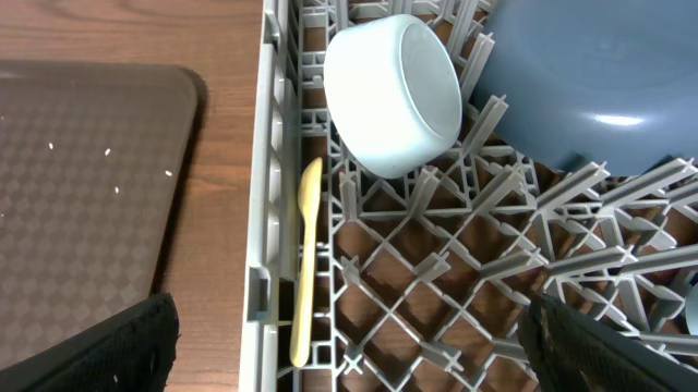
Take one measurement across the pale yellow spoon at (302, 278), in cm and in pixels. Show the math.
Actual size ≈ 15.2 cm
Opposite edges: (297, 366), (311, 162)
Size in the image = sqrt((311 - 297)^2 + (366 - 162)^2) = 204 px
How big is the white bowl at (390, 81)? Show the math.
Actual size ≈ 9.8 cm
Opposite edges: (369, 23), (417, 166)
Size in the image = sqrt((417 - 369)^2 + (166 - 23)^2) = 151 px
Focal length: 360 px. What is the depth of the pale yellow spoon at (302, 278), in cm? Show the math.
Distance = focal length * actual size / size in the image = 360 * 15.2 / 204 = 26.8 cm
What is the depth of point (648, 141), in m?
0.225
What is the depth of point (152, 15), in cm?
39.6
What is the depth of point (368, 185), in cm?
30.6
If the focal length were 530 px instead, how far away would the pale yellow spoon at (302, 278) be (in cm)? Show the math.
Distance = focal length * actual size / size in the image = 530 * 15.2 / 204 = 39.5 cm
